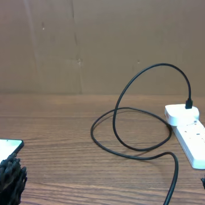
1. Tell the distance of the fingers tips to the socket at (196,136). Give it in cm.
Approx. 32.1 cm.
